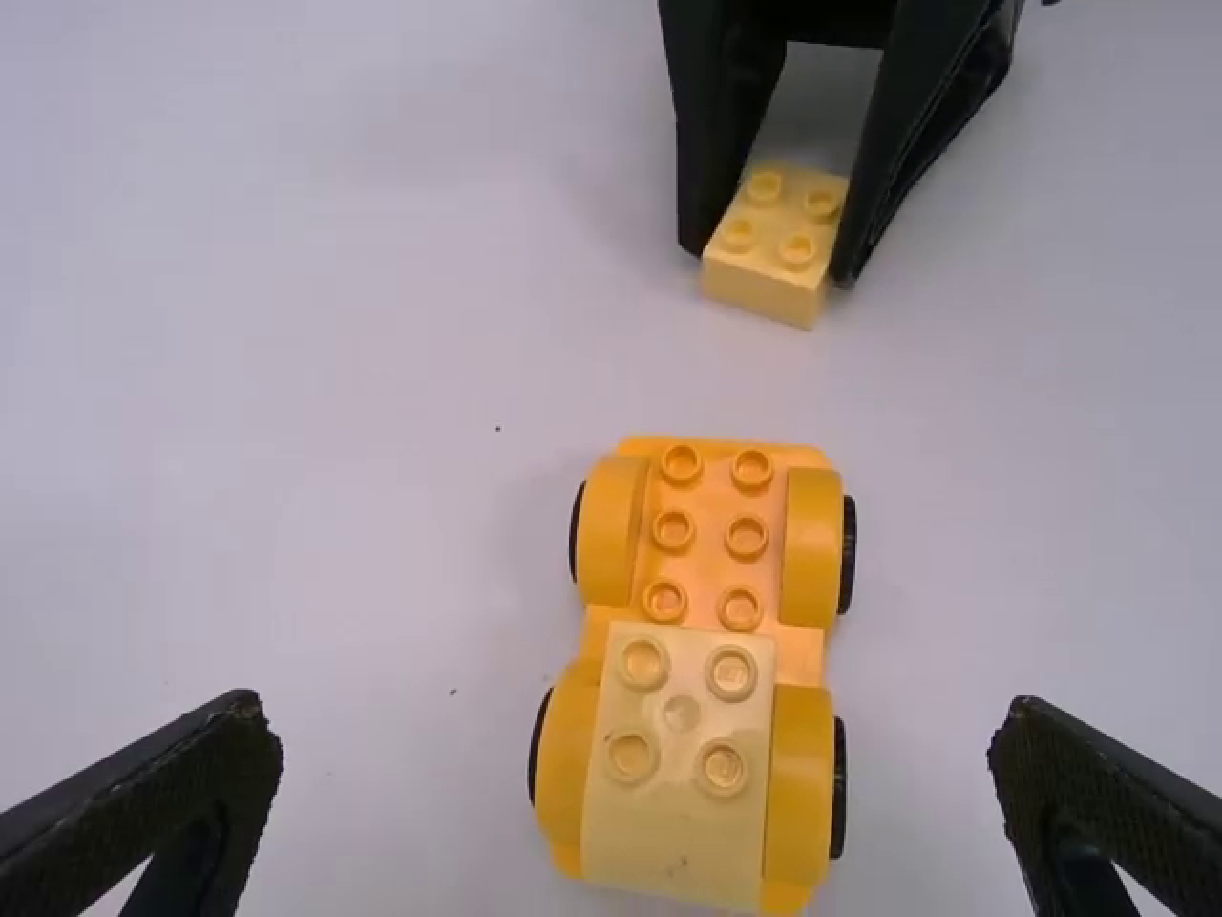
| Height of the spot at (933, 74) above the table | 6 centimetres. |
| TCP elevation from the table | 8 centimetres. |
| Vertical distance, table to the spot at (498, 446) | 0 centimetres. |
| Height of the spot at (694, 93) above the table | 4 centimetres. |
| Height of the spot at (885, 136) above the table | 4 centimetres. |
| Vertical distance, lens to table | 18 centimetres. |
